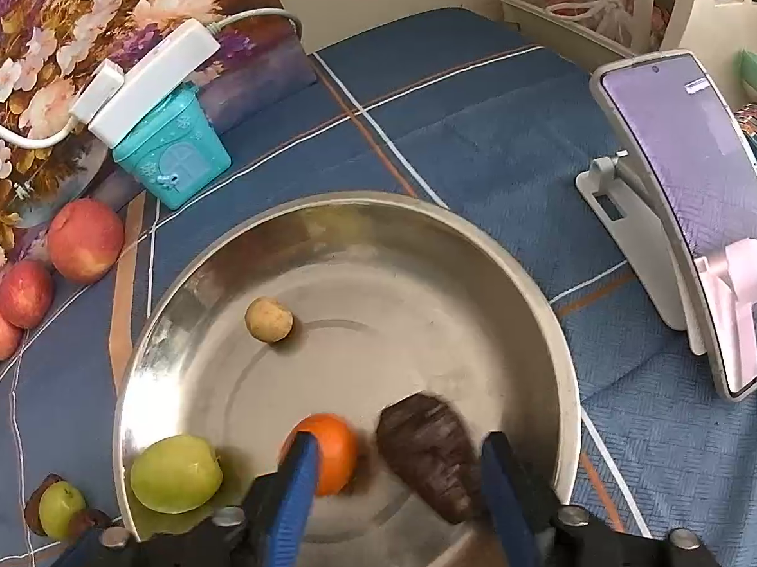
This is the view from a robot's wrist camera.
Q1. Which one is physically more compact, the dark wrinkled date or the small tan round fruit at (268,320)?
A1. small tan round fruit

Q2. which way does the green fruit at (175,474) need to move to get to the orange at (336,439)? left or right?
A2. right

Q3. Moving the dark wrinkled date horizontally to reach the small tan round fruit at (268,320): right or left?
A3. left

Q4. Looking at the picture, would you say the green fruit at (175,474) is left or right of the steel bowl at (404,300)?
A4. left

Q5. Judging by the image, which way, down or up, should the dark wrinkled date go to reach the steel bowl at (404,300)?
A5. up

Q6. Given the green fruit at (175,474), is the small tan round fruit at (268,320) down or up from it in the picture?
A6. up

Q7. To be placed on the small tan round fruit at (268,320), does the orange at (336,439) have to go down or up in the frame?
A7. up

